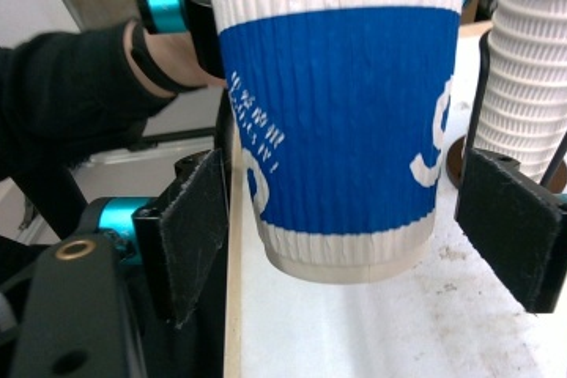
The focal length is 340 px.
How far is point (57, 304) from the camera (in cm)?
5.6
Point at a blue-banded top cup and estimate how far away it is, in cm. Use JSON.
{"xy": [339, 66], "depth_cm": 8.6}
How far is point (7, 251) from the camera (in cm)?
31.3
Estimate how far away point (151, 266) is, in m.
0.078
